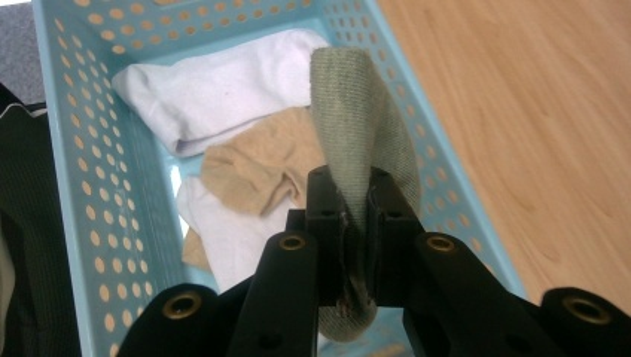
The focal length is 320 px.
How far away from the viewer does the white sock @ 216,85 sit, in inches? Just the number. 10.5
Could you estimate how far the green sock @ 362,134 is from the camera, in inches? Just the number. 3.5
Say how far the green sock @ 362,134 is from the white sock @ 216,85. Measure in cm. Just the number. 21.0
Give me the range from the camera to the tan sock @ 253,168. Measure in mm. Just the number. 240
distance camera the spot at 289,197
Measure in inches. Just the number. 9.4
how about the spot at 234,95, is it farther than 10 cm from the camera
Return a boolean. True
